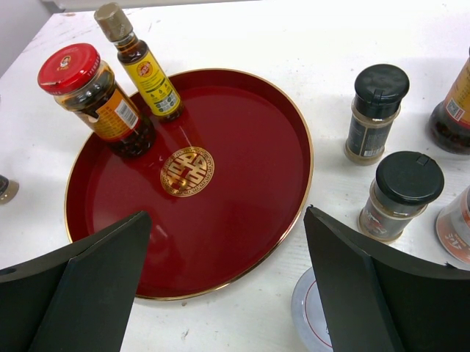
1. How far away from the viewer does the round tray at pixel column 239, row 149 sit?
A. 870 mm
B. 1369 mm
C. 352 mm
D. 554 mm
C.
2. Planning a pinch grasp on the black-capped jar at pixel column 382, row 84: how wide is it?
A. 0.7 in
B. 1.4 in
B.
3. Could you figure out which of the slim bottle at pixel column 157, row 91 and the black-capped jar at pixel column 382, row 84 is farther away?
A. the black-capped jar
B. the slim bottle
B.
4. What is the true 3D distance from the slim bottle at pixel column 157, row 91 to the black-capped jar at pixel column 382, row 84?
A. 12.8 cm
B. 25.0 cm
B.
